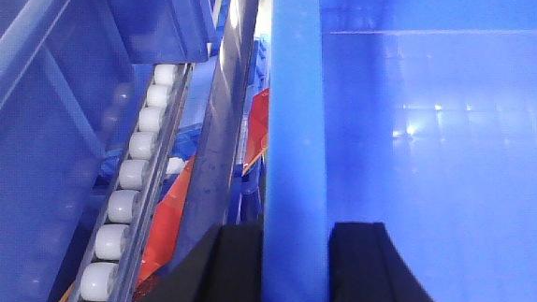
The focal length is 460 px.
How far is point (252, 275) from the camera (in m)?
0.09
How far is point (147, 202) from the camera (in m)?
0.43
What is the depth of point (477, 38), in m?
0.34
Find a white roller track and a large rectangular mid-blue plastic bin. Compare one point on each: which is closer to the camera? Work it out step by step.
White roller track: pixel (123, 197), depth ≈ 43.0 cm
Large rectangular mid-blue plastic bin: pixel (449, 151), depth ≈ 29.7 cm
Comparison: 29.7 < 43.0
Closer: large rectangular mid-blue plastic bin
